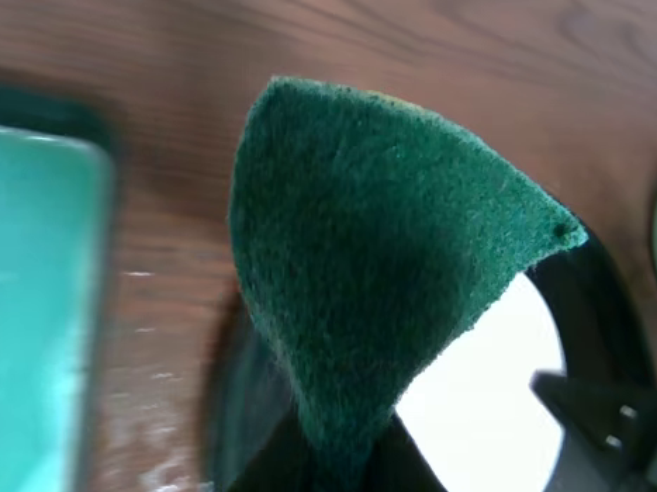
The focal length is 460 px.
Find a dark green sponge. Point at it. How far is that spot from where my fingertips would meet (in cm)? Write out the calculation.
Where the fingertips would meet: at (334, 415), depth ≈ 9.5 cm
Dark green sponge: at (393, 224), depth ≈ 8.1 cm
Forward = object depth - fingertip depth = 8.1 - 9.5 = -1.4 cm
Right of the fingertips ≈ 1.0 cm
Down from the fingertips ≈ -3.9 cm
Total distance = √(forward² + right² + down²) = √((-1.4)² + 1.0² + (-3.9)²) = 4.3 cm
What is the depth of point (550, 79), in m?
0.399
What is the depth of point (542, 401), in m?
0.313
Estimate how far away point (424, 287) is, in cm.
7.9
